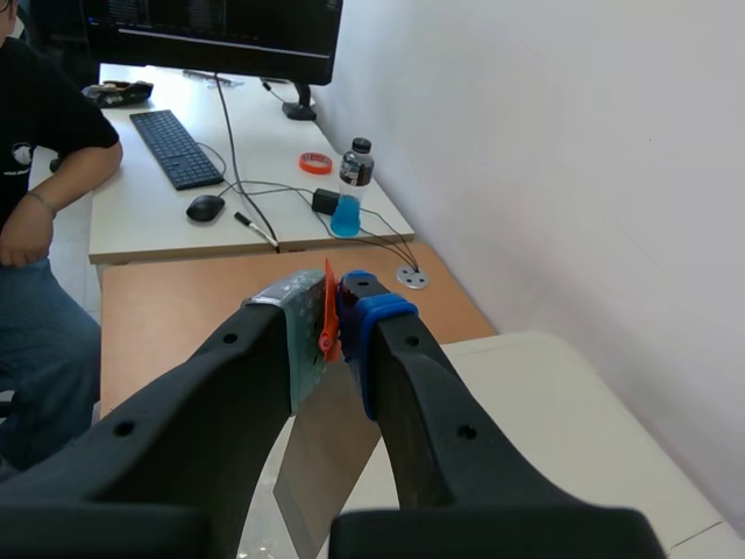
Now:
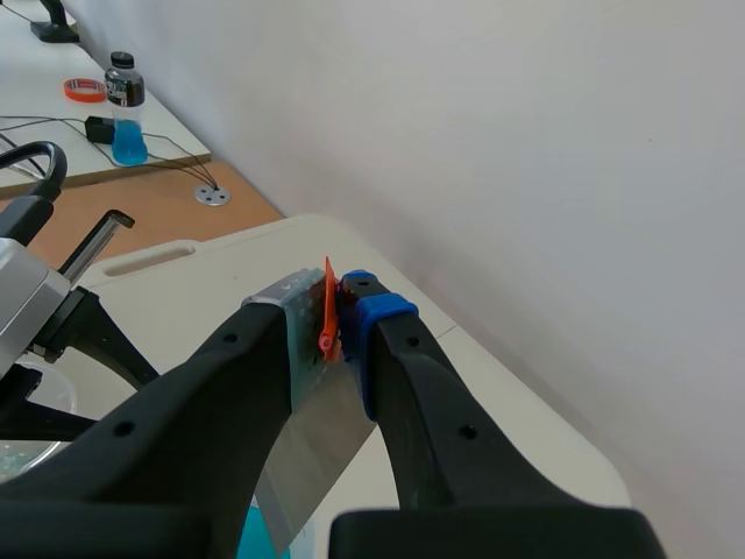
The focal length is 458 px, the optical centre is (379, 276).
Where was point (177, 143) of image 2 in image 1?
[386, 221]
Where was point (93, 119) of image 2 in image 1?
[321, 191]
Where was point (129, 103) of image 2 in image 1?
[358, 182]
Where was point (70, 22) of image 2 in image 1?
[311, 103]
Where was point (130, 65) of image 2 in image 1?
[367, 150]
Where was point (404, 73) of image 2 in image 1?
[671, 193]
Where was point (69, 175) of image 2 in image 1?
[293, 240]
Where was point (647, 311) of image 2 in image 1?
out of view
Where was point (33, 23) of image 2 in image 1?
[285, 103]
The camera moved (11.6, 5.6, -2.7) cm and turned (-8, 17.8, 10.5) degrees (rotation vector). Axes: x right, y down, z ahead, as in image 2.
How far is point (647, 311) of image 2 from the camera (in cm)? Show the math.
Same point in image 1: out of view, so can't triangulate
Estimated depth ≈ 55.4 cm
